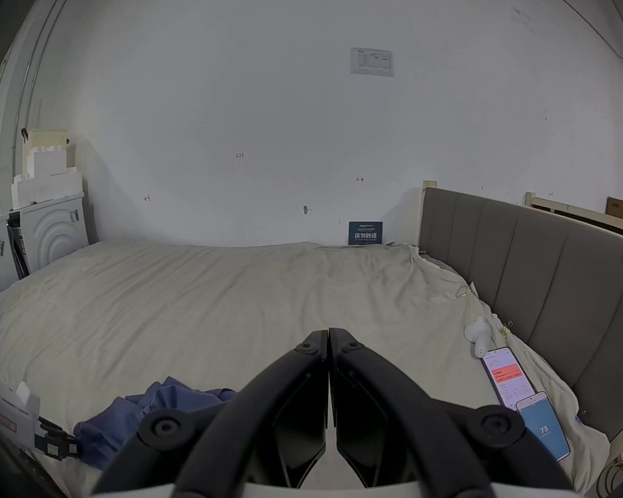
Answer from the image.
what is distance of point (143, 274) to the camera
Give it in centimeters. 78.0 cm
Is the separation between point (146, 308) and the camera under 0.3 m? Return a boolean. false
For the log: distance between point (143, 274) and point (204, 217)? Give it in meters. 0.504 m
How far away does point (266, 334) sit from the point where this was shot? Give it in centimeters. 51.7 cm
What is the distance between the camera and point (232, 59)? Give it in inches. 36.0 in
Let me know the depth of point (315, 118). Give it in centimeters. 101.3 cm
